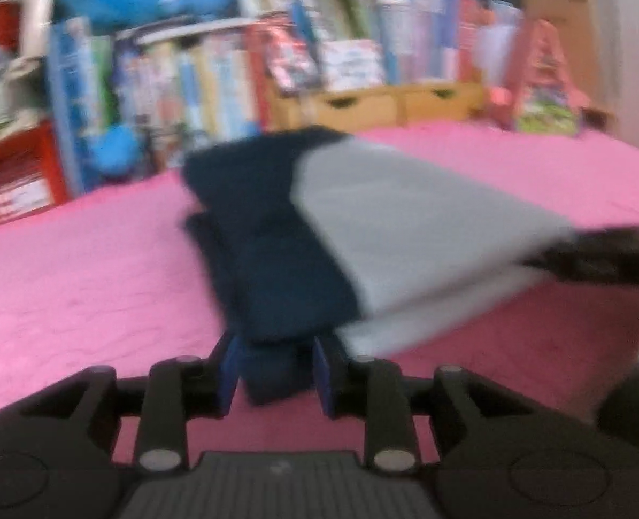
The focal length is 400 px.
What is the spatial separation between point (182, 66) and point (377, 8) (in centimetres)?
39.0

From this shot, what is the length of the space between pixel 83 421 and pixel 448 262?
179 mm

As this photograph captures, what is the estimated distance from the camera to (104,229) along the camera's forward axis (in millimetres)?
408

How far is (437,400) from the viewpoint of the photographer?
8.7 cm

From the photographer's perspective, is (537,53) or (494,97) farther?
(494,97)

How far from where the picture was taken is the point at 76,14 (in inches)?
17.64

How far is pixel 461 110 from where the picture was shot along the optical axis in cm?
76.2

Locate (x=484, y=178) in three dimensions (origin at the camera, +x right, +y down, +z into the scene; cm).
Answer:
(20.5, -9.8, 45.6)

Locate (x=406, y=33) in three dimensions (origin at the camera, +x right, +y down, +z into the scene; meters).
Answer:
(0.181, -0.439, 0.684)

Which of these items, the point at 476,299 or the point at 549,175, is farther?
the point at 549,175

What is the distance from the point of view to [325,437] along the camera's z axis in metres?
0.16

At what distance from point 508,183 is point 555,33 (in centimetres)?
40.8

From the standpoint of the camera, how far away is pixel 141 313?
25.5 cm

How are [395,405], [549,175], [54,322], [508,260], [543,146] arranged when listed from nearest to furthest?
[395,405] → [508,260] → [54,322] → [549,175] → [543,146]

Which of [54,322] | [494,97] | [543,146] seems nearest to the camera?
[54,322]

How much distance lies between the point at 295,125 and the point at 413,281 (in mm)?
517

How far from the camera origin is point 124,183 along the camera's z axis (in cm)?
55.4

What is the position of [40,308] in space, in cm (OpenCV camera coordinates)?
(-22.2, 4.2, 26.3)

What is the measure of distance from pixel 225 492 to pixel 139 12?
66.6cm

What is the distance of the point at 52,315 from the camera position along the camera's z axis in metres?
0.26

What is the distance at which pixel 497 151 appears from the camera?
561 millimetres

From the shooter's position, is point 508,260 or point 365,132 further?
point 365,132

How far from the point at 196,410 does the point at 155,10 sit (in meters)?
0.65
